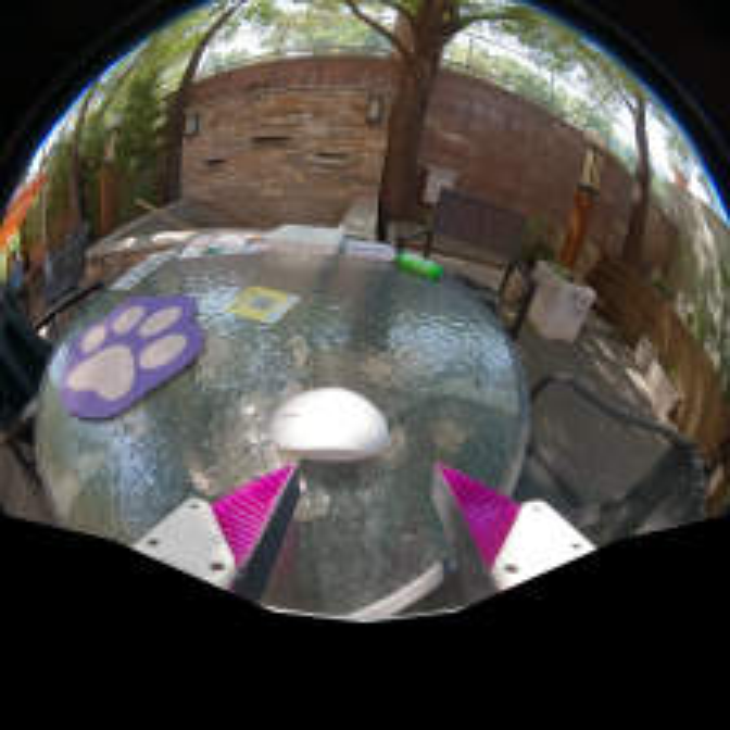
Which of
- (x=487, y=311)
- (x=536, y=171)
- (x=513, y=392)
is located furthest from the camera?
(x=536, y=171)

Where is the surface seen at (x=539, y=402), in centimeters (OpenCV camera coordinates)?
(98.3, 21.7, 138.8)

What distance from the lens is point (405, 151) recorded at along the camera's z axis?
2293 mm

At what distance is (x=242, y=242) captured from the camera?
57.5cm

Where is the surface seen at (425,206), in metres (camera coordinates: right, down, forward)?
(0.704, -1.848, 2.944)

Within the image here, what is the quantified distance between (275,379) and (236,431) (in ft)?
0.240

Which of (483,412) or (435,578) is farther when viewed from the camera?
(483,412)

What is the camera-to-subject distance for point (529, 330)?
1.998 m

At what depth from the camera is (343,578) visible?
15.2 cm

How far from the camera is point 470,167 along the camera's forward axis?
8.439 ft

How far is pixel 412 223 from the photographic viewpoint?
9.476 ft

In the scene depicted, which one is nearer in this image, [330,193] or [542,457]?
[542,457]

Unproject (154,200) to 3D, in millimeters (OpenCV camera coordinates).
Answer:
(-2591, -2012, 2272)

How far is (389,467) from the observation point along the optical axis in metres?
0.227

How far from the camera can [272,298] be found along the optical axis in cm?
40.3

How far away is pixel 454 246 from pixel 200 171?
10.401 feet

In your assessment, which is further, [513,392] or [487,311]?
[487,311]

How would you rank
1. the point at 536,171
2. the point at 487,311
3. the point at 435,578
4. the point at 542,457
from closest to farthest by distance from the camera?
the point at 435,578 < the point at 487,311 < the point at 542,457 < the point at 536,171

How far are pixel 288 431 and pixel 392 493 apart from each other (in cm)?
9.5

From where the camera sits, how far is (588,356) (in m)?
1.884

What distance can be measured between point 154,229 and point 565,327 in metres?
4.026

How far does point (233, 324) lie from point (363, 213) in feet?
6.881

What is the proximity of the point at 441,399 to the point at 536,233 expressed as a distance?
387.6cm
